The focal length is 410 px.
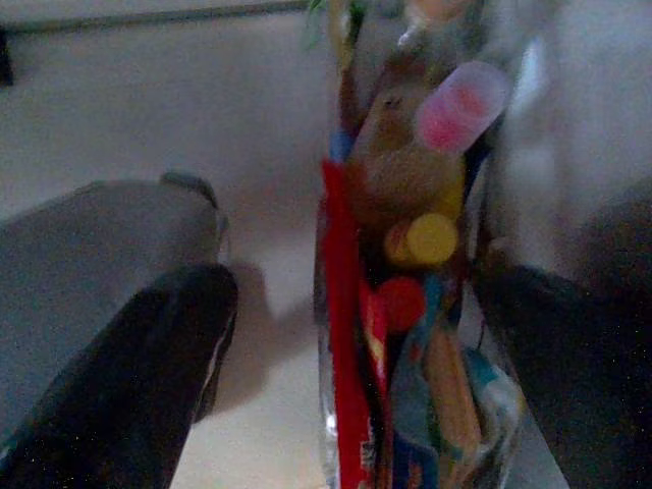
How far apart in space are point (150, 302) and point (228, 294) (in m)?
0.026

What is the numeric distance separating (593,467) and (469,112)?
0.572 feet

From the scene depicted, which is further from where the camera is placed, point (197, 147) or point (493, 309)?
point (197, 147)

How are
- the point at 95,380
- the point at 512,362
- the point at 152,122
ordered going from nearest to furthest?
the point at 95,380
the point at 512,362
the point at 152,122

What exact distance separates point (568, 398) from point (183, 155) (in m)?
0.567

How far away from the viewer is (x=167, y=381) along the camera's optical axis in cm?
6.7

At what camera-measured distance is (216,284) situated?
9.2 cm

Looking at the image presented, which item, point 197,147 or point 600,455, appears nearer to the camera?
point 600,455

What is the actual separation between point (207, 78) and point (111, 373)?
0.588m

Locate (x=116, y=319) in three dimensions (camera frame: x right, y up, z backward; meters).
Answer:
(-0.036, -0.014, -0.071)

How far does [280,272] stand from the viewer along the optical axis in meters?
0.588

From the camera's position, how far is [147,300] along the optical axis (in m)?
0.075

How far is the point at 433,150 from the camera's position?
24.5 centimetres

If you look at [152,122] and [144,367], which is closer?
[144,367]

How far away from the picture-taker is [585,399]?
6.7cm

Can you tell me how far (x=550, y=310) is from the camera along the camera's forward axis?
2.97 inches

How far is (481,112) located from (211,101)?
0.460m

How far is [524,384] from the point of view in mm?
84

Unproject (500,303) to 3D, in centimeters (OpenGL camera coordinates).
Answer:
(4.0, -1.4, -9.3)

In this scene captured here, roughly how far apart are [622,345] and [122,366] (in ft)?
0.249

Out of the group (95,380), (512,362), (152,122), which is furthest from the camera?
(152,122)

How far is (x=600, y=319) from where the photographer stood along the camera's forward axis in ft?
0.225

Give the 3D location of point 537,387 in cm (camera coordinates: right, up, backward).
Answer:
(4.1, -2.9, -8.0)
